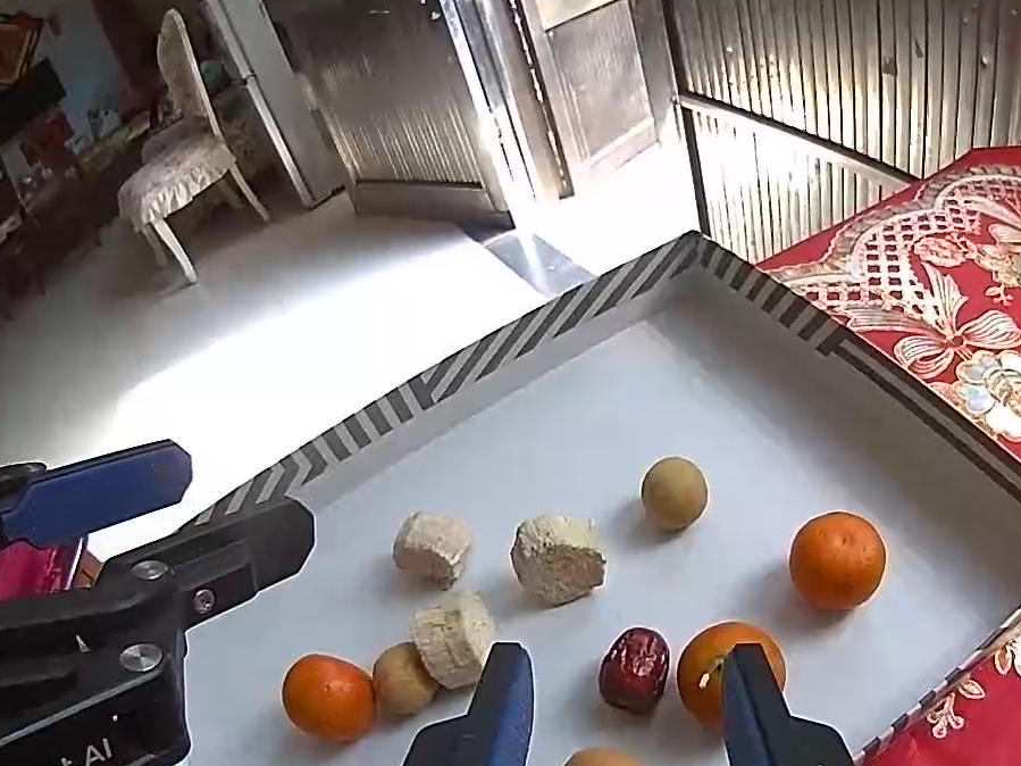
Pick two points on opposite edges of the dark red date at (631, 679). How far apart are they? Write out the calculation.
True size ≈ 2.7 cm
Opposite edges: (624, 710), (645, 628)
Apparent size = √((645 − 624)² + (710 − 628)²) = 85 px
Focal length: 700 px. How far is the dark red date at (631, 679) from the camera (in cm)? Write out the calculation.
Depth = focal length × true size / apparent size = 700 × 2.7 / 85 = 22.2 cm
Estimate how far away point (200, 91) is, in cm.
203.7
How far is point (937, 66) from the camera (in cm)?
59.8
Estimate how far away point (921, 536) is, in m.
0.23
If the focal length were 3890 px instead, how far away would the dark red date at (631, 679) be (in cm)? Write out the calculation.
Depth = focal length × true size / apparent size = 3890 × 2.7 / 85 = 123.6 cm
